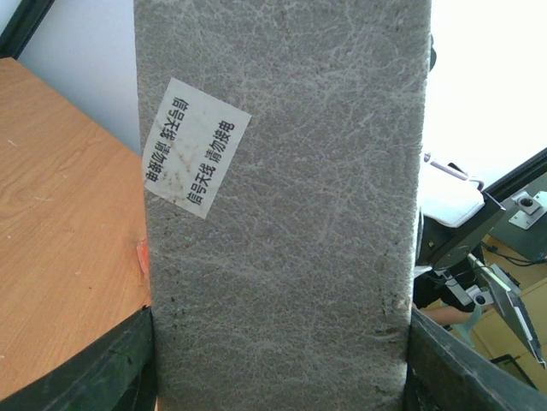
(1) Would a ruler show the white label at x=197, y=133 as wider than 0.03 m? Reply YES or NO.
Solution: NO.
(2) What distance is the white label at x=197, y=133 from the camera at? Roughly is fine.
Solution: Approx. 0.07 m.
